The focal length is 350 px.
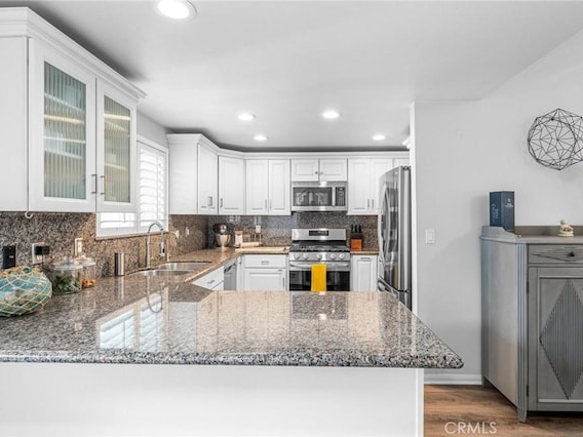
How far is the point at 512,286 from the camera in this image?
2380mm

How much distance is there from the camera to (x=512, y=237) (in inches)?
94.1

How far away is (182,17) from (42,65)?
2.03 ft

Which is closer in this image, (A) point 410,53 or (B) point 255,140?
(A) point 410,53

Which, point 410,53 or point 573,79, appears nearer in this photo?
point 410,53

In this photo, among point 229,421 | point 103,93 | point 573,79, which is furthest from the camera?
point 573,79

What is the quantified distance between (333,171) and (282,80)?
2390 mm

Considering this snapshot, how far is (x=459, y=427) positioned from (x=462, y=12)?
2.40 m

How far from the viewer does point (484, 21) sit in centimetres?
164

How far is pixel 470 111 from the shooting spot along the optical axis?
287cm

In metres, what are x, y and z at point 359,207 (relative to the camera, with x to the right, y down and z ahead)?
(0.91, -0.14, 4.65)

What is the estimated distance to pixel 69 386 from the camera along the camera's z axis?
47.6 inches

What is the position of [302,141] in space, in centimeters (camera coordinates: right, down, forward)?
(14, -95, 431)

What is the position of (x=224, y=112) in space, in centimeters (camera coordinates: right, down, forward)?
(-60, -95, 315)

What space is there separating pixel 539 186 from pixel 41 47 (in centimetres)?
335

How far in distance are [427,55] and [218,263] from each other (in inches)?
95.9

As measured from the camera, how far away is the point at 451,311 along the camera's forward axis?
2.88 meters

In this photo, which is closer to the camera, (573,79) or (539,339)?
(539,339)

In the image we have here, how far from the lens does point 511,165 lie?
2826 millimetres

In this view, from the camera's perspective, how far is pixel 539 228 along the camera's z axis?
2.75m

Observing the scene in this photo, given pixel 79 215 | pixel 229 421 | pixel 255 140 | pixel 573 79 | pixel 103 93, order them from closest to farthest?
1. pixel 229 421
2. pixel 103 93
3. pixel 79 215
4. pixel 573 79
5. pixel 255 140

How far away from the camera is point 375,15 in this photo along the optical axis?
161 cm

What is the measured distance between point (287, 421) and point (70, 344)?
0.76 metres
